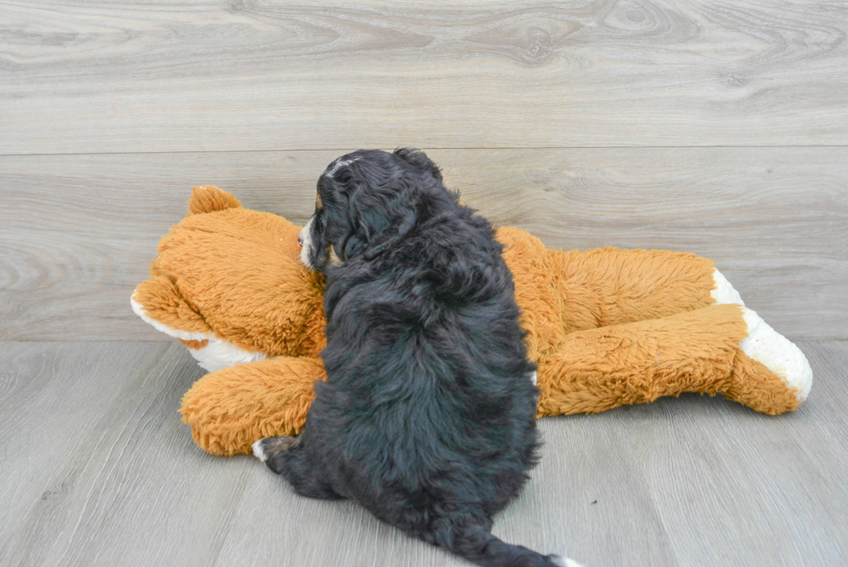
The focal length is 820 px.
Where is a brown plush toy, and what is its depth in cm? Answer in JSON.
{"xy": [557, 300], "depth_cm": 84.5}
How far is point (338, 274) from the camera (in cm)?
71.9
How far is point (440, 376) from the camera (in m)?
0.672
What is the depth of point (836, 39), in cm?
86.2
